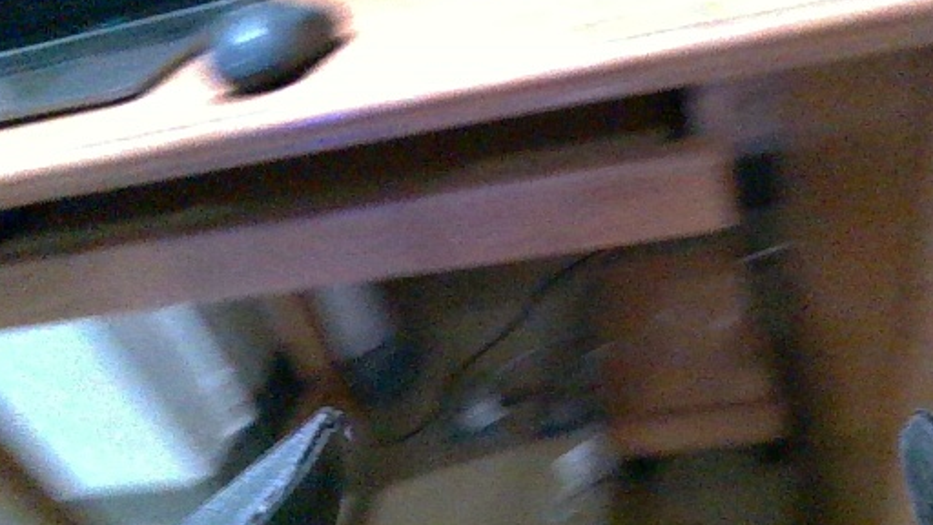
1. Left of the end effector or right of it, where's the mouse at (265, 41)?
left
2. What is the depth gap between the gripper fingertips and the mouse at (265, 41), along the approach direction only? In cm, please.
33.7 centimetres
